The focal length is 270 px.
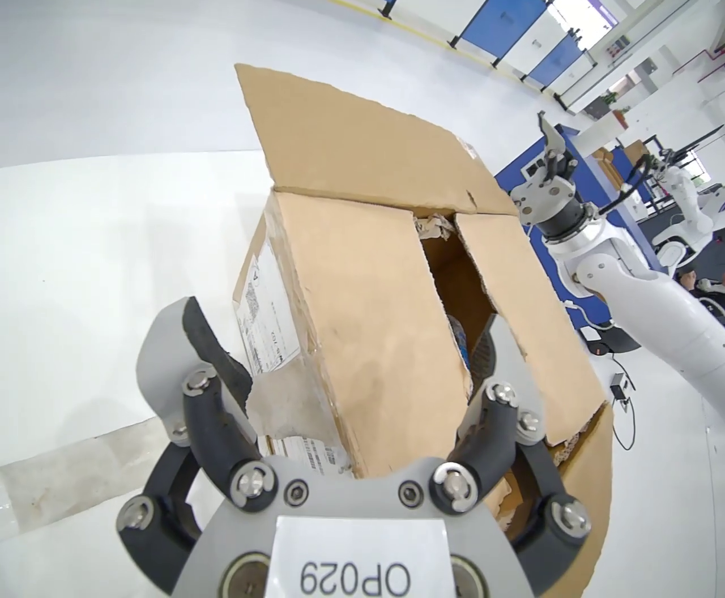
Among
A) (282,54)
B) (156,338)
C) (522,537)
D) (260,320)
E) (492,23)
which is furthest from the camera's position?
(492,23)

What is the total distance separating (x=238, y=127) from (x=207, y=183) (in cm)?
117.0

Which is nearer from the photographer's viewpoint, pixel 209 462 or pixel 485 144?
pixel 209 462

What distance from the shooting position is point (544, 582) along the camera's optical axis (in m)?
0.051

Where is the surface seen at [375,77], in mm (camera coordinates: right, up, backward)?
(187, 1784, -2051)

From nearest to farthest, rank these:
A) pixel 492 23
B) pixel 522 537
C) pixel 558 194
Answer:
1. pixel 522 537
2. pixel 558 194
3. pixel 492 23

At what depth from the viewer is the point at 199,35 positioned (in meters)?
1.300

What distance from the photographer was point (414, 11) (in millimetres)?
2836

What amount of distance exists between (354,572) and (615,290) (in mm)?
453

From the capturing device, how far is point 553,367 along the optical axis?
0.234 metres

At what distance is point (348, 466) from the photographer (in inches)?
4.96

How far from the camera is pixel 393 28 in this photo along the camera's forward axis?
2724mm

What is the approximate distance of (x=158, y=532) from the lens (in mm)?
58

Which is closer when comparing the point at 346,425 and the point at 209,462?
the point at 209,462

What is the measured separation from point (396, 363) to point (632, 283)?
1.217 feet

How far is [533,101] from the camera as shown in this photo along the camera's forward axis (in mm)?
4238

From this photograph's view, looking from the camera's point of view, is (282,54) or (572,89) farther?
(572,89)

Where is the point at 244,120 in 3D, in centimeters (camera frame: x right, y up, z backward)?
(-50.2, 87.1, -124.3)

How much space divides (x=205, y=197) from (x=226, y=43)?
1752 millimetres

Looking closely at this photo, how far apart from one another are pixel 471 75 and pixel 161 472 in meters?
4.816

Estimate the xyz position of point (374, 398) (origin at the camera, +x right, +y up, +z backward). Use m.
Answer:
(0.012, -0.048, -0.139)

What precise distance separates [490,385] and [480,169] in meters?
0.309

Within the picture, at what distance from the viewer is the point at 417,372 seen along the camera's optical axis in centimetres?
15.8
